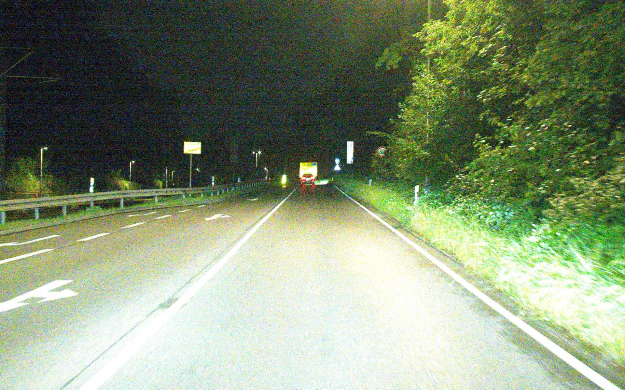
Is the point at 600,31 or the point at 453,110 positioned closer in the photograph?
the point at 600,31

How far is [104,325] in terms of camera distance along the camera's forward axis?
423 inches

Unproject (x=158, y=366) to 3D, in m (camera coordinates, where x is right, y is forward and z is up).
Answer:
(-1.17, 8.58, -1.34)

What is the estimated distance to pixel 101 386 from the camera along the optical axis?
25.4ft

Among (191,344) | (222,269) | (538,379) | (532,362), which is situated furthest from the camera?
(222,269)

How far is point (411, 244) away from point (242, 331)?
12.4m

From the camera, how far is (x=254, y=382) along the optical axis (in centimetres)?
794

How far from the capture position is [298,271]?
659 inches

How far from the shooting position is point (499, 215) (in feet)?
63.3

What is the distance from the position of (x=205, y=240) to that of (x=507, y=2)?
922cm

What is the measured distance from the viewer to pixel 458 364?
8.75 metres

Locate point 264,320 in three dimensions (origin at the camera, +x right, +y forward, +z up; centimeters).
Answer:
(-46, 1121, -129)

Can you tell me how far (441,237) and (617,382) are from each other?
15.1 meters

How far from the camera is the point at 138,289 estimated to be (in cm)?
1413

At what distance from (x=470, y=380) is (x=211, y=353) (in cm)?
223

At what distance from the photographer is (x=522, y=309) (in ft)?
40.9

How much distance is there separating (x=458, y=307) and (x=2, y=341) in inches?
200

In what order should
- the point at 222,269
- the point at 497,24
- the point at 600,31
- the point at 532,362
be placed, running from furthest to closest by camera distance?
the point at 497,24 > the point at 222,269 > the point at 600,31 > the point at 532,362

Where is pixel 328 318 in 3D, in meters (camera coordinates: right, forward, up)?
(0.18, 11.34, -1.29)

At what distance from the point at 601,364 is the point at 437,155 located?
71.5ft

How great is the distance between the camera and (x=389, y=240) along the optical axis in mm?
23322

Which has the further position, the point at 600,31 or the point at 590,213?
the point at 600,31

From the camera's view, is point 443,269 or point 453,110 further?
point 453,110
